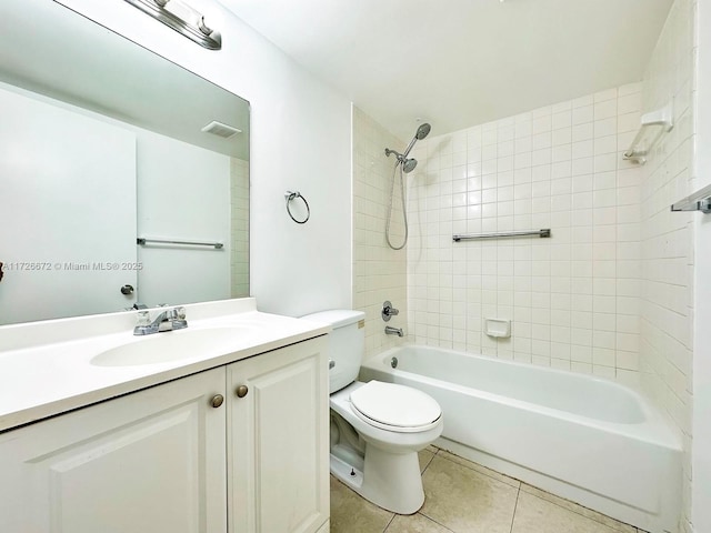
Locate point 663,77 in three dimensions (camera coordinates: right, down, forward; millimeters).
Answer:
(1399, -859, 1284)

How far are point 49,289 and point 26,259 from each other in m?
0.10

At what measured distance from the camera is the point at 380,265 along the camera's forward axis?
215 centimetres

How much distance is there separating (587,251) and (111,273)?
7.90ft

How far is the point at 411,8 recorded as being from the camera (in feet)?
3.87

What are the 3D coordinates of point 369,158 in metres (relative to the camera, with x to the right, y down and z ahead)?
(0.10, -0.78, 2.04)

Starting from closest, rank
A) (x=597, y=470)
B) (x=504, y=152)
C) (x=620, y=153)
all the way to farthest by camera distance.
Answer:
1. (x=597, y=470)
2. (x=620, y=153)
3. (x=504, y=152)

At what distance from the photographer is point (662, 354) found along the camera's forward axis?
1.28 m

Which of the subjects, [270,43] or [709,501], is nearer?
[709,501]

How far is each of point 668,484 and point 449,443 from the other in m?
0.87

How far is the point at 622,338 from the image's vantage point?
1674 mm

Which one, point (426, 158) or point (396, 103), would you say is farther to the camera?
point (426, 158)

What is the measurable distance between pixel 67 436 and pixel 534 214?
234cm

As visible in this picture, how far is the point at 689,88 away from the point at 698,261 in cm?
64

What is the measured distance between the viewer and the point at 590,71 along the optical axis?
154 centimetres

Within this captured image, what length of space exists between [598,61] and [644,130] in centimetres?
43

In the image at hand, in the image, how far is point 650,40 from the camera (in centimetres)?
133

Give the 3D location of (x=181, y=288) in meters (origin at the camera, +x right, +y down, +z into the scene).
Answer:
(-0.67, 0.08, 1.10)

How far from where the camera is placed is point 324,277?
5.53ft

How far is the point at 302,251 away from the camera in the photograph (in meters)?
1.55

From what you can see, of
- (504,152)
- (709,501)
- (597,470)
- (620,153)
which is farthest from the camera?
(504,152)

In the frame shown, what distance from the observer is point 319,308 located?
1648 millimetres

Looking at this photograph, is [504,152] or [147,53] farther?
[504,152]
